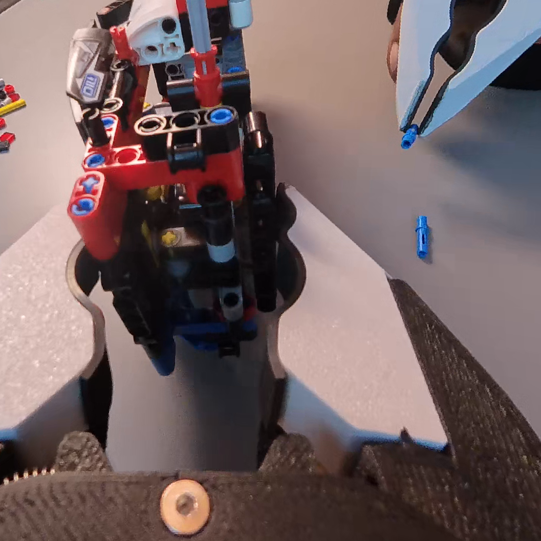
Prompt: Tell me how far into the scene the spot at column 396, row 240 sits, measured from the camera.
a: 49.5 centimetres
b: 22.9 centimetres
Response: b: 22.9 centimetres

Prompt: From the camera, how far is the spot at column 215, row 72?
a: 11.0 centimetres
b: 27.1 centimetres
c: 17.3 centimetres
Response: a: 11.0 centimetres

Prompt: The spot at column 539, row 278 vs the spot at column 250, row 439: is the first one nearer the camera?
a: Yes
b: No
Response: b: No

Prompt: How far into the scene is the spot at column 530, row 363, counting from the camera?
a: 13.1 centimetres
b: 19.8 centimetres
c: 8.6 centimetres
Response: b: 19.8 centimetres

